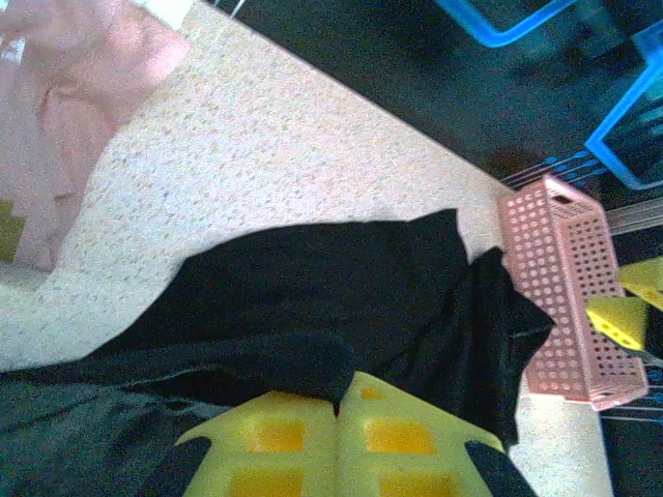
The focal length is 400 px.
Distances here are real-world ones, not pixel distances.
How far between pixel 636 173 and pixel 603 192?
0.066 metres

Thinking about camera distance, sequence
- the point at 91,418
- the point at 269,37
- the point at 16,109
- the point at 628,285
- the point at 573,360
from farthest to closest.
1. the point at 573,360
2. the point at 269,37
3. the point at 628,285
4. the point at 91,418
5. the point at 16,109

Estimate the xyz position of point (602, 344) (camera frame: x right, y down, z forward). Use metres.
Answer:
(0.492, 0.175, 0.725)

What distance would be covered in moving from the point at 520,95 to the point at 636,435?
633mm

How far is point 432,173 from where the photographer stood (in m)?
0.560

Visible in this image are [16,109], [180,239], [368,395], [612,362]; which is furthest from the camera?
[612,362]

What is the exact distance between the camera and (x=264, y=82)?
0.403 m

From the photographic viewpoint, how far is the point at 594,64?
0.447 meters

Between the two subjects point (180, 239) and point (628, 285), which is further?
point (628, 285)

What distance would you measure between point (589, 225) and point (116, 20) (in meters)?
0.820

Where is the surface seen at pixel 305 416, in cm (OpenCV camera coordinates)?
(-0.5, 3.0, 7.1)

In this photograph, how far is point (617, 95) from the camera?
0.493 m

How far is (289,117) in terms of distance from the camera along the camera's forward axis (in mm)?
413

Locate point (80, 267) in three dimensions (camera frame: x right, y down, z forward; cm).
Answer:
(-16.5, 1.3, 26.2)

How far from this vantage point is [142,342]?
10.64 inches

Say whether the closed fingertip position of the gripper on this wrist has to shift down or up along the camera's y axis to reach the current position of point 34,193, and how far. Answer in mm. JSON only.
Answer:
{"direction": "up", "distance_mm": 63}

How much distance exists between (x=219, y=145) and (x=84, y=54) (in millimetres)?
127

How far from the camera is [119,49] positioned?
10.29 inches

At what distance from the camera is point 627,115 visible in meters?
0.525

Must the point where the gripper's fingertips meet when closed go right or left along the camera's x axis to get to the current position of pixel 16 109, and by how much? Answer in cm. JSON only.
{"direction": "left", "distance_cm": 15.9}

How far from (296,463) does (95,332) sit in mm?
249

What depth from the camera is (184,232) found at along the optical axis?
1.027 feet

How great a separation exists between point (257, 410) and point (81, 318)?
9.24 inches

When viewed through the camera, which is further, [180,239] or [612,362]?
[612,362]

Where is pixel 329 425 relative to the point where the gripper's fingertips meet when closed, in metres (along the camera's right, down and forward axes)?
(-0.002, -0.004, -0.026)

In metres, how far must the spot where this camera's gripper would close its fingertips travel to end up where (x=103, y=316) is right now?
0.228

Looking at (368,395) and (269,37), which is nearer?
(368,395)
